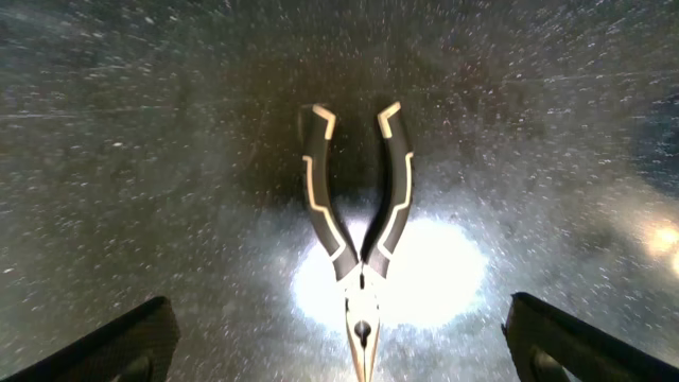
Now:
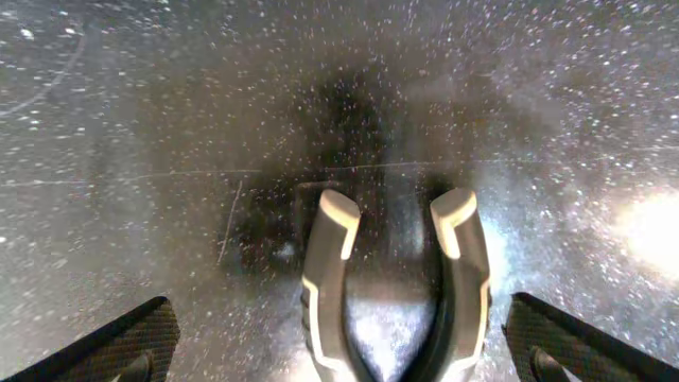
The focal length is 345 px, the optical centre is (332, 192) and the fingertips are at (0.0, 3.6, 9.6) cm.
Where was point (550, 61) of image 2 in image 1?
[439, 33]
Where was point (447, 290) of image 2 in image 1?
[388, 164]
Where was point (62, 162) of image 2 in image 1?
[160, 94]
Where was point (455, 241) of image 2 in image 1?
[388, 127]
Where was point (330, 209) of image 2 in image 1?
[318, 110]
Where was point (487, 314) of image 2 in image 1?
[411, 175]
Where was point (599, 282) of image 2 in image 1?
[483, 166]
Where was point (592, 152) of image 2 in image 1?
[469, 84]
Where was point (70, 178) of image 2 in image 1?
[164, 104]
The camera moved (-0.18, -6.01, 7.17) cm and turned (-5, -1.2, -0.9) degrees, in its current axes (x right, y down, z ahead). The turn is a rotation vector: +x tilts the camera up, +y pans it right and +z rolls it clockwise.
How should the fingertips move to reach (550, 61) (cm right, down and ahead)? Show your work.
Match in image 1: (439, 33)
Lens distortion: small
With the camera's turn undone = (439, 33) rotated by (5, 1.2, 0.9) degrees = (455, -5)
Parallax in x = 455 - 550 = -95 px
Pixels from centre = 455 - 332 = 123 px
Depth = (focal length * move right - pixels from centre * move ahead) / parallax = (345 * (-0.18) - 123 * 7.17) / (-95) = (-62.1 - 881.91) / (-95) = -944.01 / (-95) = 9.9 cm
Right of the camera = (x - centre x) * depth / focal length = (550 - 332) * 9.9 / 345 = 6.3 cm
Down from the camera = (y - centre y) * depth / focal length = (61 - 192) * 9.9 / 345 = -3.8 cm
Offset = (right, down, depth) - fingertips = (6.3, -3.8, 9.9) - (0.0, 3.6, 9.6) = (6.3, -7.4, 0.3) cm
Between the fingers? no
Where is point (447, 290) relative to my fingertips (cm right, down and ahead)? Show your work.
Match in image 1: (388, 164)
Lens distortion: small
With the camera's turn undone = (388, 164) rotated by (5, 1.2, 0.9) degrees = (397, 134)
Parallax in y = 134 - 290 = -156 px
Pixels from centre = 134 - 192 = -58 px
Depth = (focal length * move down - pixels from centre * move ahead) / parallax = (345 * (-6.01) - (-58) * 7.17) / (-156) = (-2073.45 - (-415.86)) / (-156) = -1657.59 / (-156) = 10.6 cm
Right of the camera = (x - centre x) * depth / focal length = (447 - 332) * 10.6 / 345 = 3.5 cm
Down from the camera = (y - centre y) * depth / focal length = (290 - 192) * 10.6 / 345 = 3.0 cm
Offset = (right, down, depth) - fingertips = (3.5, 3.0, 10.6) - (0.0, 3.6, 9.6) = (3.5, -0.6, 1.0) cm
Between the fingers? maybe
